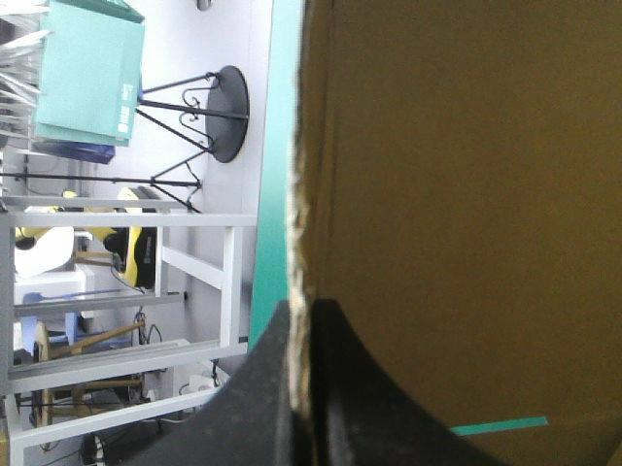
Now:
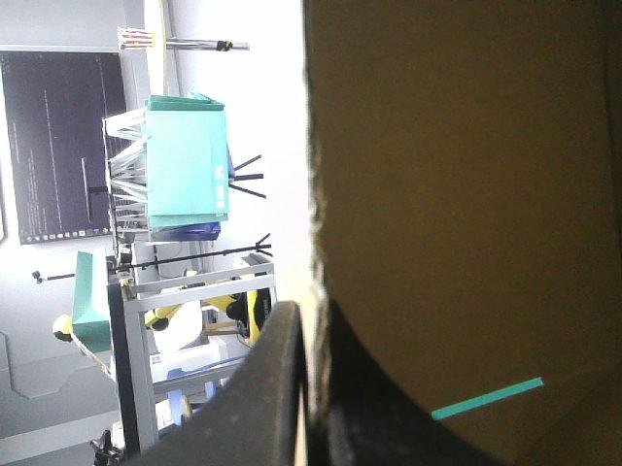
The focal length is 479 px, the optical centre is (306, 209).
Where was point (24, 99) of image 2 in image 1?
out of view
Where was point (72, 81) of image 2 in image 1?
out of view
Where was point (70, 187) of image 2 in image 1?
out of view
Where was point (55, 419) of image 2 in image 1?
out of view
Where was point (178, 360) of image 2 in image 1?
[37, 284]
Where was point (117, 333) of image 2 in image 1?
out of view
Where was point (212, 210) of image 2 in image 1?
[112, 132]
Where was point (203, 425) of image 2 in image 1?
on the gripper
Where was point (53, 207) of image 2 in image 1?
out of view
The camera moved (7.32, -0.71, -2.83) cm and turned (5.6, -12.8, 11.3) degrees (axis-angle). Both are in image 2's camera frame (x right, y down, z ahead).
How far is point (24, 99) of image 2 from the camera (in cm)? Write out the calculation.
In image 1: out of view, so can't triangulate
Depth ≈ 506.9 cm
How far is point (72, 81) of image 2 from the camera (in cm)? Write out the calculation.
In image 1: out of view, so can't triangulate
Depth ≈ 526.5 cm
